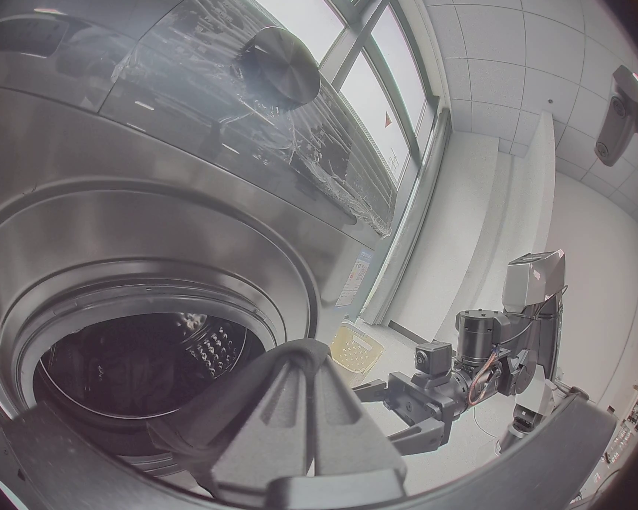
Comparing the surface at (x=468, y=285) and the surface at (x=180, y=152), the more distant object is the surface at (x=468, y=285).
Comparing the surface at (x=382, y=115) and the surface at (x=208, y=340), the more distant object is the surface at (x=382, y=115).
Comparing the surface at (x=406, y=147) and the surface at (x=401, y=115), the more distant object is the surface at (x=406, y=147).
As the crow flies, the surface at (x=406, y=147) to the surface at (x=208, y=340) is 2.24 metres.
The surface at (x=443, y=101) has a depth from the camera of 1.77 metres.
